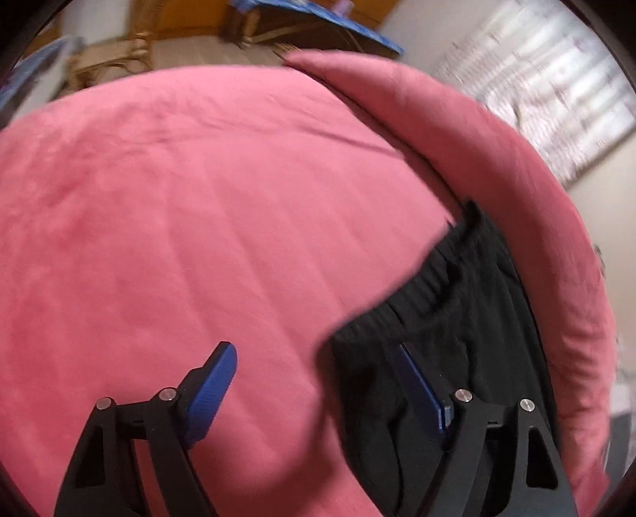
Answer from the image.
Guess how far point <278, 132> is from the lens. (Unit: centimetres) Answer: 26.1 cm
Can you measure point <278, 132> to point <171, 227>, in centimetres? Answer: 18.4 cm
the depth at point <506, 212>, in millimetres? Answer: 284 mm
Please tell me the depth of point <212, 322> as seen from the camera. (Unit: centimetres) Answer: 14.2 cm
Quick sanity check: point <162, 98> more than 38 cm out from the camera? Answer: No
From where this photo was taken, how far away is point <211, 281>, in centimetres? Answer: 15.4 cm
